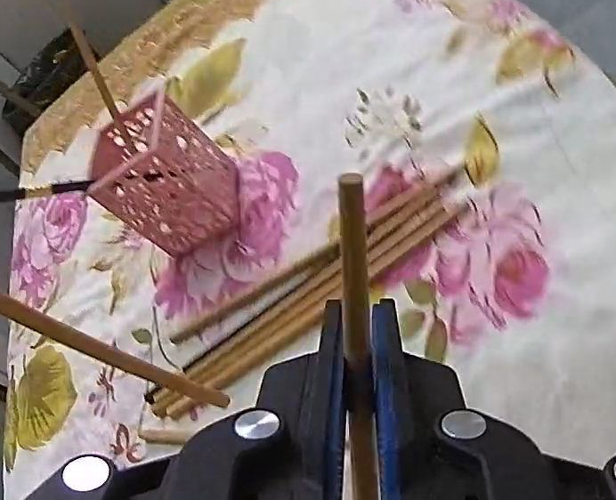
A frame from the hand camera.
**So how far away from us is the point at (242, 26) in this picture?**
22.7 inches

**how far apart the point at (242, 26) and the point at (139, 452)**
17.7 inches

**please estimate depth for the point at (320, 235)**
14.6 inches

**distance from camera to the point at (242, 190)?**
17.3 inches

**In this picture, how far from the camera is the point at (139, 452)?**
14.1 inches

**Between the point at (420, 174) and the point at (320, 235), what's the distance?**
3.1 inches

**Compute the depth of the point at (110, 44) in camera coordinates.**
49.0 inches

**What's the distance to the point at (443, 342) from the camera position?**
11.2 inches

